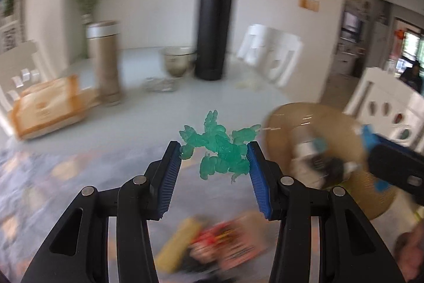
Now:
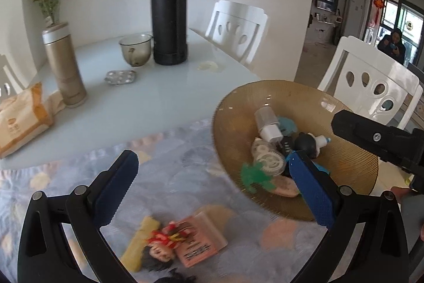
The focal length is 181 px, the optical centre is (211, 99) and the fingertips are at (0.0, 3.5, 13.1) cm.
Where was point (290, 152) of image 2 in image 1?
[323, 169]
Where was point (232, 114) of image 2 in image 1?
[272, 130]
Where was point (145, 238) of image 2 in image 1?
[187, 239]
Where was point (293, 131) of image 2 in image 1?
[324, 150]
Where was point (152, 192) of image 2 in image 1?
[192, 195]
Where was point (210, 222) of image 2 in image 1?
[254, 225]
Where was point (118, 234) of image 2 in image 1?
[155, 234]
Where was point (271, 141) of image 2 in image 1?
[305, 157]
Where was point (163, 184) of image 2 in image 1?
[205, 189]
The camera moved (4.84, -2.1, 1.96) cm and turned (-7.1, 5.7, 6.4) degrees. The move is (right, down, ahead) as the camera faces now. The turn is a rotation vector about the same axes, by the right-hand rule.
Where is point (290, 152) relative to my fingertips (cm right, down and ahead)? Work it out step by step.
In image 1: (323, 169)
Lens distortion: too large to triangulate
Estimated depth ≈ 26.5 cm
Right of the camera ≈ 12.8 cm
Down from the camera ≈ 8.5 cm
From the fingertips = (right, down, depth) − fingertips = (12.8, 8.5, 26.5) − (0.0, 3.5, 13.1) = (12.8, 5.0, 13.4) cm
If I closed now, would that point be between the fingertips? no
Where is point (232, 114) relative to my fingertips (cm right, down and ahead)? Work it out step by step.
In image 1: (272, 130)
Lens distortion: too large to triangulate
Estimated depth ≈ 29.5 cm
Right of the camera = (x − centre x) × depth ÷ focal length = (232 − 211) × 29.5 ÷ 181 = 3.4 cm
Down from the camera = (y − centre y) × depth ÷ focal length = (114 − 99) × 29.5 ÷ 181 = 2.4 cm
From the fingertips = (right, down, depth) − fingertips = (3.4, 2.4, 29.5) − (0.0, 3.5, 13.1) = (3.4, -1.1, 16.4) cm
If I closed now, would that point be between the fingertips? no
